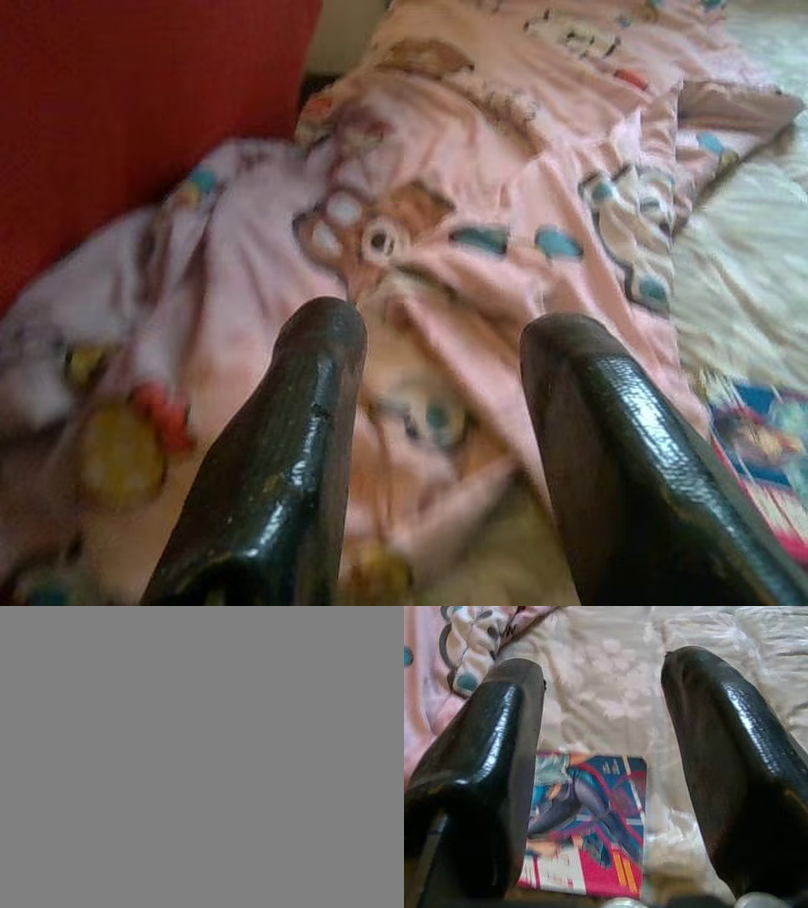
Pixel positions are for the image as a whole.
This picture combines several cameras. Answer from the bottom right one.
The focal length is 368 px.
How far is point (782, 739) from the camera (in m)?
0.064
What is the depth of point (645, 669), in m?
0.523
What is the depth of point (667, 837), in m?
0.367
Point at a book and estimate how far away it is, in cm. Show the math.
Location: (585, 833)
Edges: (579, 893), (587, 755)
Apparent size = √((587 - 579)² + (893 - 755)²) = 138 px
True size ≈ 14.3 cm
Depth = focal length × true size / apparent size = 368 × 14.3 / 138 = 38.1 cm
